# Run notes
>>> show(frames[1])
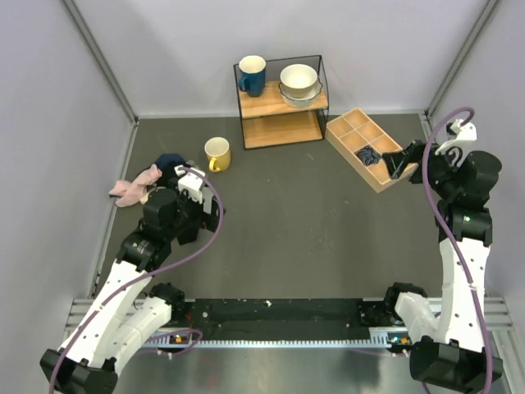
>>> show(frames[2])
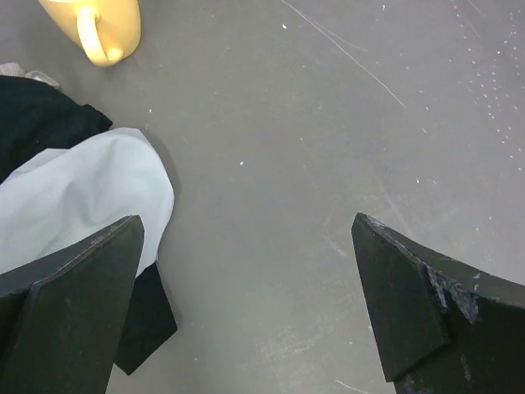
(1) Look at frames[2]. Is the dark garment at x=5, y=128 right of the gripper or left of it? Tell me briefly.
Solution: Measured against the claw, the dark garment at x=5, y=128 lies left.
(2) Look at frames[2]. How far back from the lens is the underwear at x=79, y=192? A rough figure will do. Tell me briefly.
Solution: The underwear at x=79, y=192 is at a depth of 0.28 meters.
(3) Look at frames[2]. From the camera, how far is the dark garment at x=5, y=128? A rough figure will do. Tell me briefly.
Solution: The depth of the dark garment at x=5, y=128 is 0.28 meters.
